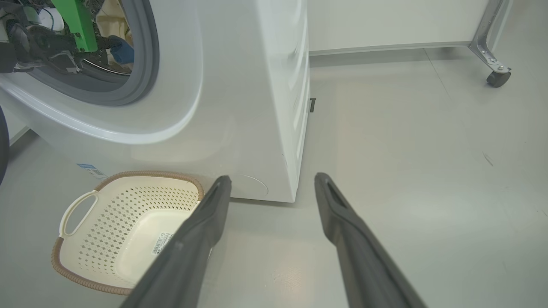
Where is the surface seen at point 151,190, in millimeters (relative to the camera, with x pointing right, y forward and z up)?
(-300, 517, -95)

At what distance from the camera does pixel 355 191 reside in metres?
0.516

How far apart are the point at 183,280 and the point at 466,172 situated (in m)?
0.662

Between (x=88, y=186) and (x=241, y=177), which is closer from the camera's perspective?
(x=241, y=177)

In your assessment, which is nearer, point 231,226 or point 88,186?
point 231,226

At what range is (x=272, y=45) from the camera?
9.66 inches

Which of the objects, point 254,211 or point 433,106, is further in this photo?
point 433,106

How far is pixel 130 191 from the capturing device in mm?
516

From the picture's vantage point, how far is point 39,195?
2.361 feet

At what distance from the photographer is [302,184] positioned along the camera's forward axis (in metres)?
0.551

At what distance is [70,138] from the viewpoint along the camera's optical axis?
17.73 inches

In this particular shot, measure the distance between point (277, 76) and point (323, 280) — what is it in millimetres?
380

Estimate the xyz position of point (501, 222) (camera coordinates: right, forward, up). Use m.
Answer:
(0.470, 0.413, -0.147)

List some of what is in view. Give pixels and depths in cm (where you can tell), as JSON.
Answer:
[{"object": "printed label", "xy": [161, 243]}, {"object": "big white front-loading washing machine", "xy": [257, 85], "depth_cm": 25.9}, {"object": "grey floor", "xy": [407, 149], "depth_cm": 57.3}, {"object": "grey rubber seal", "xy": [145, 63], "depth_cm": 28.3}, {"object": "small cream-white perforated plastic basket", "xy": [128, 201], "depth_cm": 52.6}]

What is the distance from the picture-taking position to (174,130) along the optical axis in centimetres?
37.1

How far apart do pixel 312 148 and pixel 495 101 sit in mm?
603

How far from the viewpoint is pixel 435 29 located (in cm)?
75.4

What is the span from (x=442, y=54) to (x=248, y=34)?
3.313ft
